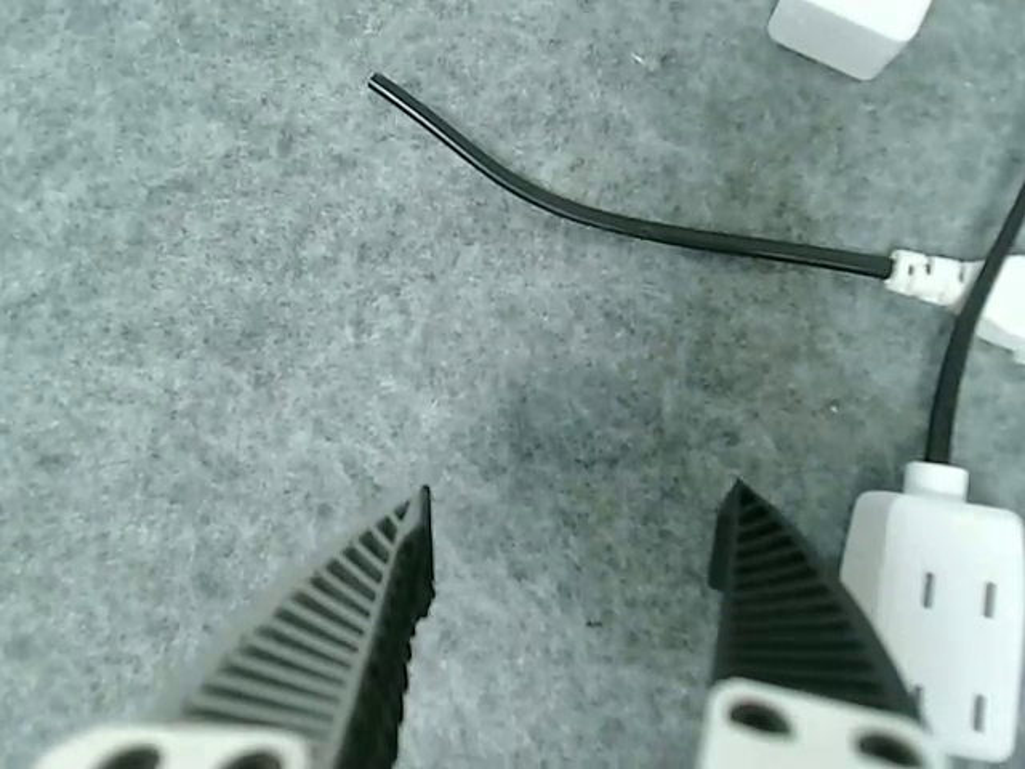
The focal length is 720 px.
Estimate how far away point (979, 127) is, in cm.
17.8
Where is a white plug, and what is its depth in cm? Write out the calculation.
Location: (856, 36)
Endpoints: (774, 40), (912, 40)
Apparent span = 912 − 774 = 138 px
Actual span ≈ 3.1 cm
Distance = focal length × actual span / apparent span = 720 × 3.1 / 138 = 16.2 cm
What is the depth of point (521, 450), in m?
0.17
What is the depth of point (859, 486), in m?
0.17
